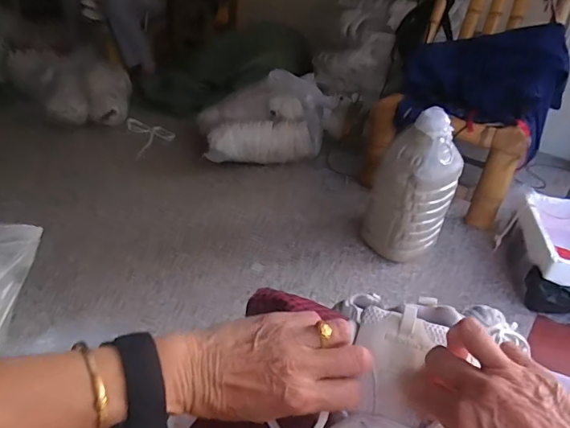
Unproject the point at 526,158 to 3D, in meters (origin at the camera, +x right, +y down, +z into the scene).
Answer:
(0.742, -0.171, 1.373)

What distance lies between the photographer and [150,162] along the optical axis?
5.231 feet

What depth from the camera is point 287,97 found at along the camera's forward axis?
1631 millimetres

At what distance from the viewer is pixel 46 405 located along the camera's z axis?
0.240 m

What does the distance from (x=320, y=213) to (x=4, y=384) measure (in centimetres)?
120.0

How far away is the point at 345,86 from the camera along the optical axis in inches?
68.79

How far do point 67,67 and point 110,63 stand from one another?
0.179 metres

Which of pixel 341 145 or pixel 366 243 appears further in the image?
pixel 341 145

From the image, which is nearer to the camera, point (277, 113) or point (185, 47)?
point (277, 113)

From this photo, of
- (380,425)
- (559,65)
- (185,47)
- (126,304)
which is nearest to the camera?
(380,425)

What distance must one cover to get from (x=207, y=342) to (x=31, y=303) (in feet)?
2.893

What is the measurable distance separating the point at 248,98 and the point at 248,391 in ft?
4.761

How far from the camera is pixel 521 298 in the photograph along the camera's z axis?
44.81 inches

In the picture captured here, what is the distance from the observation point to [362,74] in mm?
1691

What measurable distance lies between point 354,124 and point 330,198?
0.364m

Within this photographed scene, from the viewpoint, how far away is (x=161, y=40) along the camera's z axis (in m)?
2.125

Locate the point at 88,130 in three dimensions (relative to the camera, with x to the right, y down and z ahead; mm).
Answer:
(-755, -319, 1716)

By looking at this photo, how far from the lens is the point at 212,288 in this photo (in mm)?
1112

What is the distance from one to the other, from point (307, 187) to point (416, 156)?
517 millimetres

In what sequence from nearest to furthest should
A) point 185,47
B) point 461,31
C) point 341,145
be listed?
point 461,31
point 341,145
point 185,47

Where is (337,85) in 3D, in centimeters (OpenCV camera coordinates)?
(20.5, -50.4, 176.2)

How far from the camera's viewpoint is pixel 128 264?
1.145 meters
